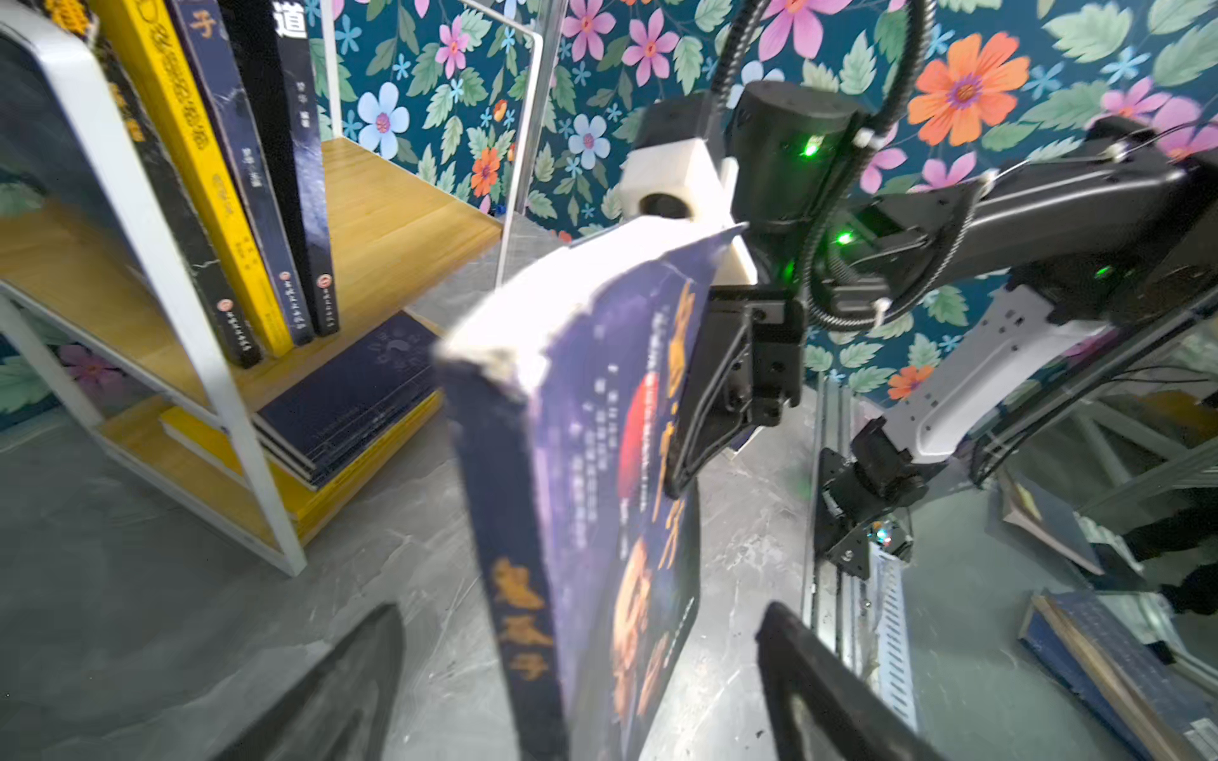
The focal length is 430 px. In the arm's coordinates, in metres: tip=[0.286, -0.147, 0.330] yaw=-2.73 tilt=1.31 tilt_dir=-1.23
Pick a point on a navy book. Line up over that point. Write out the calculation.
Navy book: pixel (606, 559)
Going straight down, the gripper lands at: (578, 634)
Gap right in the picture ≈ 0.008 m
Gap up in the picture ≈ 0.019 m
Picture right, in the arm's axes = (cos(yaw), sin(yaw)) = (cos(-2.73), sin(-2.73)) = (-0.916, -0.400)
Picture up, in the arm's axes = (-sin(yaw), cos(yaw)) = (0.400, -0.916)
Move = gap right × picture right + gap up × picture up = 0.008 × (-0.916, -0.400) + 0.019 × (0.400, -0.916) = (0.000, -0.021) m
Goal = tip + move = (0.286, -0.147) + (0.000, -0.021) = (0.286, -0.168) m
Length of the move = √(0.000² + (-0.021)²) = 0.021 m
Lined up already (within 0.02 m)? 0.021 ≥ 0.02, so no
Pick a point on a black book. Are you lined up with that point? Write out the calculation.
Black book: pixel (268, 35)
Going straight down, the gripper lands at: (578, 634)
Gap right in the picture ≈ -0.137 m
Gap up in the picture ≈ 0.173 m
Picture right, in the arm's axes = (cos(yaw), sin(yaw)) = (cos(-2.73), sin(-2.73)) = (-0.916, -0.400)
Picture up, in the arm's axes = (-sin(yaw), cos(yaw)) = (0.400, -0.916)
Move = gap right × picture right + gap up × picture up = -0.137 × (-0.916, -0.400) + 0.173 × (0.400, -0.916) = (0.195, -0.104) m
Goal = tip + move = (0.286, -0.147) + (0.195, -0.104) = (0.481, -0.251) m
Length of the move = √(0.195² + (-0.104)²) = 0.221 m
Lined up (within 0.02 m)? 0.221 ≥ 0.02, so no
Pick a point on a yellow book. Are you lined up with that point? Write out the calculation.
Yellow book: pixel (137, 27)
Going straight down, the gripper lands at: (578, 634)
Gap right in the picture ≈ -0.158 m
Gap up in the picture ≈ 0.136 m
Picture right, in the arm's axes = (cos(yaw), sin(yaw)) = (cos(-2.73), sin(-2.73)) = (-0.916, -0.400)
Picture up, in the arm's axes = (-sin(yaw), cos(yaw)) = (0.400, -0.916)
Move = gap right × picture right + gap up × picture up = -0.158 × (-0.916, -0.400) + 0.136 × (0.400, -0.916) = (0.199, -0.061) m
Goal = tip + move = (0.286, -0.147) + (0.199, -0.061) = (0.485, -0.208) m
Length of the move = √(0.199² + (-0.061)²) = 0.208 m
Lined up (within 0.02 m)? 0.208 ≥ 0.02, so no
